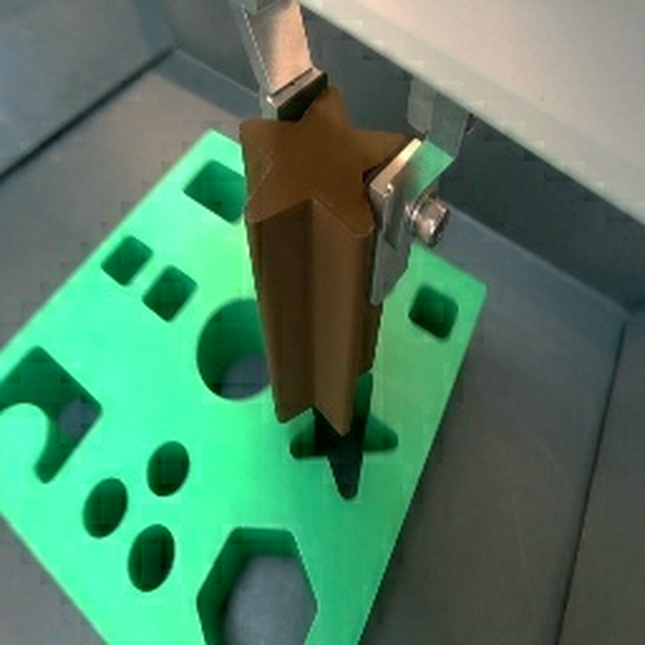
Of the surface at (x=16, y=568) and the surface at (x=537, y=28), the more distant from the viewpoint is the surface at (x=16, y=568).
The surface at (x=117, y=605) sits 17.0 centimetres from the camera.
Between the surface at (x=386, y=69) and the surface at (x=175, y=134), the one that lies farther from the camera is the surface at (x=175, y=134).
Looking through the camera, the surface at (x=633, y=479) is about 22.2 centimetres away.
